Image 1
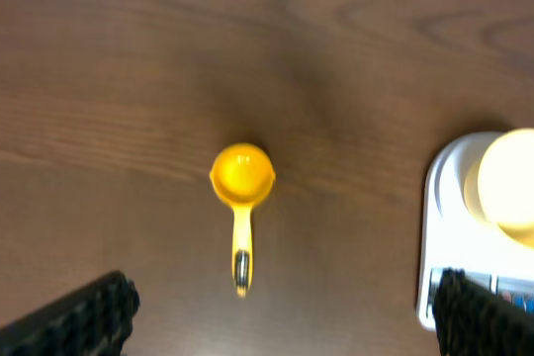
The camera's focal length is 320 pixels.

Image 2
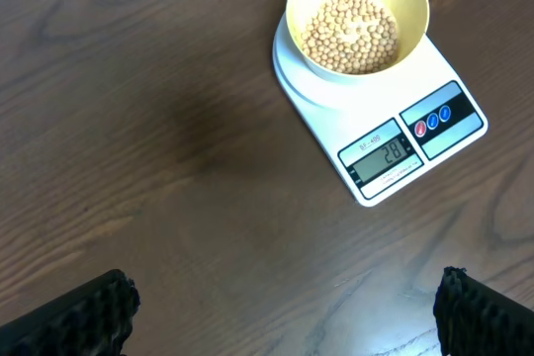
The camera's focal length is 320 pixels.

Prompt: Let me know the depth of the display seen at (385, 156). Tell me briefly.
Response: It's roughly 0.310m from the lens.

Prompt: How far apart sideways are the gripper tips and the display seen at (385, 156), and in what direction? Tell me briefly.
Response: 0.094m to the right, more or less.

